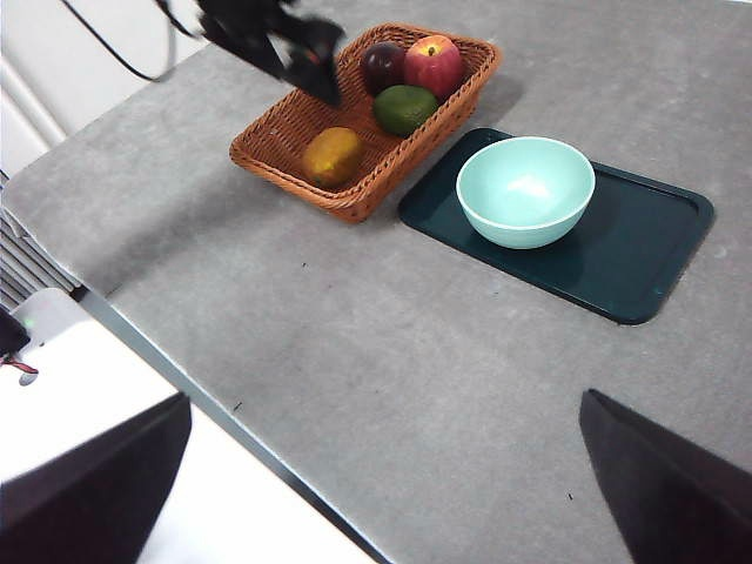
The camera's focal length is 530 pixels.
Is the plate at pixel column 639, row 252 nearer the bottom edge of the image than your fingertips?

no

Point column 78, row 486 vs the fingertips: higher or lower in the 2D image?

lower

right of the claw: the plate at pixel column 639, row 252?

yes

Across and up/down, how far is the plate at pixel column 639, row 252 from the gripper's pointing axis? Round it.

right 23 centimetres, down 8 centimetres

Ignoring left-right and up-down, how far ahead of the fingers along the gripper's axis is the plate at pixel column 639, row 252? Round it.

about 34 centimetres

